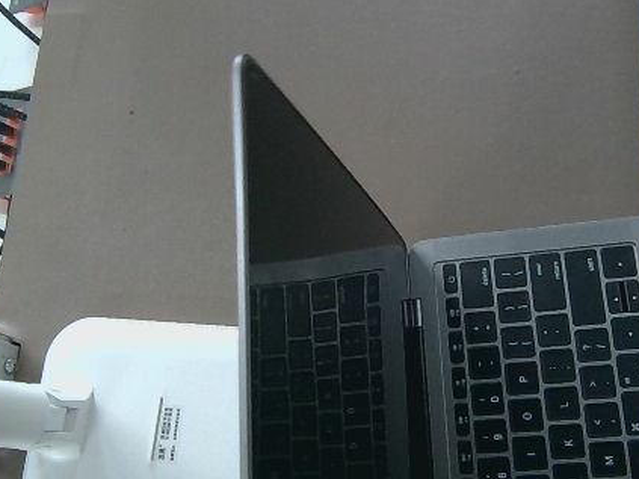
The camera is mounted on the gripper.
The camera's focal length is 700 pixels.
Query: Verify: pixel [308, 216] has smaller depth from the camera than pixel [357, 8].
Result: yep
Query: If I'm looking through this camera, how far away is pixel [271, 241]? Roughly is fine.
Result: about 7 inches
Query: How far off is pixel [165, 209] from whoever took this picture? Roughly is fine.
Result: about 18 inches
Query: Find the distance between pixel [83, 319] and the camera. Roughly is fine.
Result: about 17 inches
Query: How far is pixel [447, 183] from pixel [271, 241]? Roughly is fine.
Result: about 10 inches
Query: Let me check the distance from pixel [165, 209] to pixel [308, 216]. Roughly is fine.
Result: about 10 inches
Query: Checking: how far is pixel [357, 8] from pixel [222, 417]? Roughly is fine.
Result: about 11 inches
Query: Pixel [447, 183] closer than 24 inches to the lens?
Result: yep
